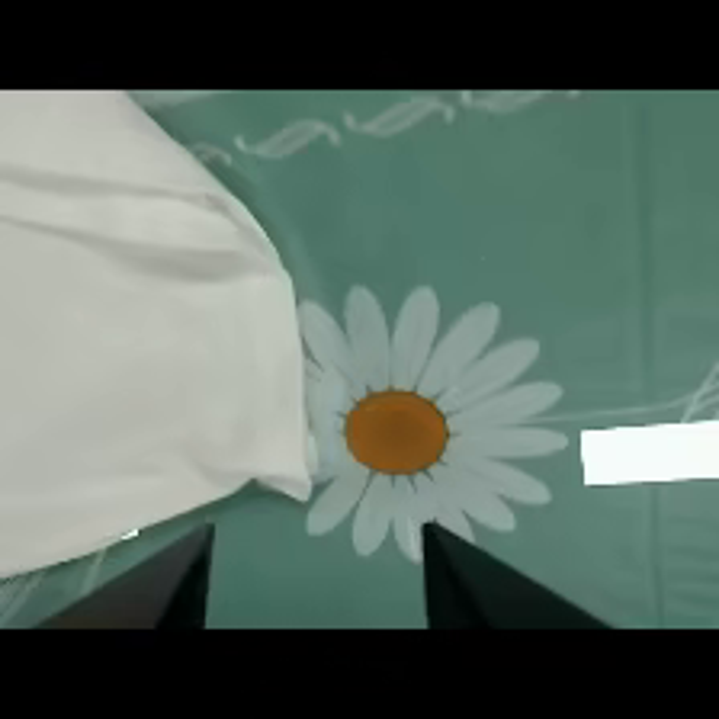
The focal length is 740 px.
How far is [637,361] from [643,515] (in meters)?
0.067

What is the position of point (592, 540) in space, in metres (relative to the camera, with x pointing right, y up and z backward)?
(0.110, -0.055, -0.290)

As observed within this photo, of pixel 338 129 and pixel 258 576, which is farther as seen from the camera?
pixel 258 576

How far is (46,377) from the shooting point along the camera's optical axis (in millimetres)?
293

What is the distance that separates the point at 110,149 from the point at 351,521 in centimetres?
16.8

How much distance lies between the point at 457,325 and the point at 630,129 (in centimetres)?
7.8

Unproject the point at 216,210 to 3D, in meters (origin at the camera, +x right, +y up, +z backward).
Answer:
(-0.032, 0.065, -0.249)

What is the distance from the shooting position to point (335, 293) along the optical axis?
25.6 centimetres

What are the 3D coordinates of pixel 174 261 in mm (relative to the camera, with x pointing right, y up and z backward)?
(-48, 49, -260)

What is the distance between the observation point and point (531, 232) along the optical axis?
23.7 cm

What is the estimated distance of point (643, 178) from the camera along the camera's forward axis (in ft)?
0.736

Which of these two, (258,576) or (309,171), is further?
(258,576)

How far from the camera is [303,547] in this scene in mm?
316

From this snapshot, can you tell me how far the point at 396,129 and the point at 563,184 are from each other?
54 mm

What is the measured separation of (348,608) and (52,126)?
0.743 feet

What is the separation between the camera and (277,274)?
25.6 cm

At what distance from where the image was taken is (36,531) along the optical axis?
335mm

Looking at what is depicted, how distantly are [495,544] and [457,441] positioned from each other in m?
0.052

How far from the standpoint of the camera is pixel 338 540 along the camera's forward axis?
311mm

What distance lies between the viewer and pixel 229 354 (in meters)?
0.274
